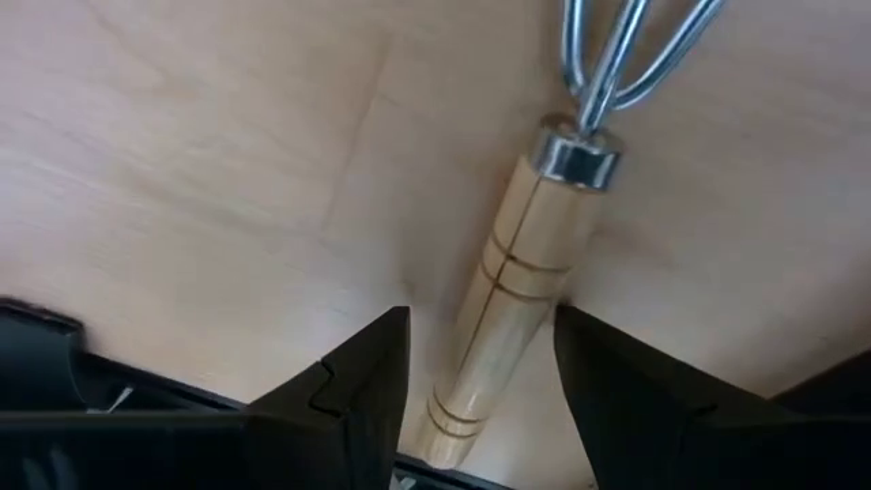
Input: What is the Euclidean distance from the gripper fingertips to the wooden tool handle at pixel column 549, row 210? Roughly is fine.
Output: 4 centimeters.
